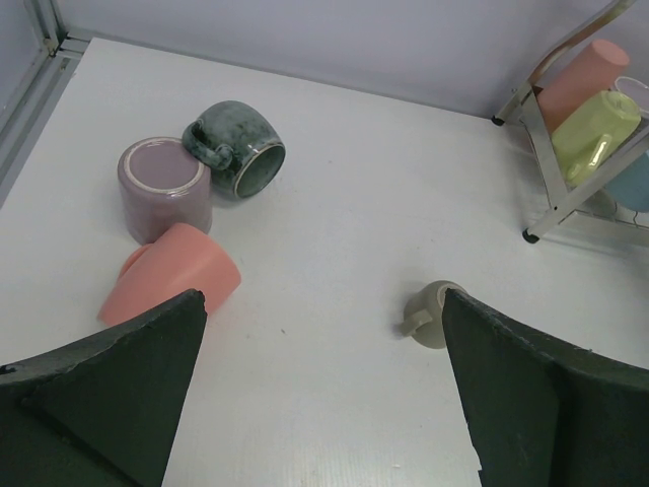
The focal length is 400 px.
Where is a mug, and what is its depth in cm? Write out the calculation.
Pixel: (230, 137)
Edge pixels: (207, 110), (265, 185)
Size in pixels = √((265 - 207)² + (185 - 110)²) = 95 px
True size ≈ 10.5 cm
Distance = focal length × true size / size in pixels = 400 × 10.5 / 95 = 44.2 cm
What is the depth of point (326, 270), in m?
0.452
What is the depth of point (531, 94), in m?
0.645
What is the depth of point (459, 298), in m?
0.130
